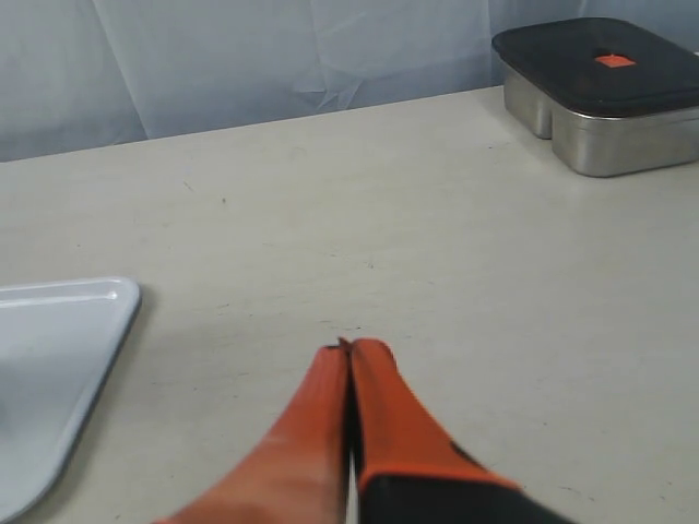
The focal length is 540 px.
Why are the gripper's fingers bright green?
They aren't green; they're orange-red.
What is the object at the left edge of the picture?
It is a pale grey tray with rounded corners.
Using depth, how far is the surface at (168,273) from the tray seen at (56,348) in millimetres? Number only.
95
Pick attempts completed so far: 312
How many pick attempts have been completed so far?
So far, 312 pick attempts have been completed.
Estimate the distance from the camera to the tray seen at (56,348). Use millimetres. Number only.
376
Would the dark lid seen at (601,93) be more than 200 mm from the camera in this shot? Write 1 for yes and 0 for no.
1
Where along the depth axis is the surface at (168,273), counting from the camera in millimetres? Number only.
432
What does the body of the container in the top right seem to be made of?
It seems to be made of shiny metal, such as stainless steel.
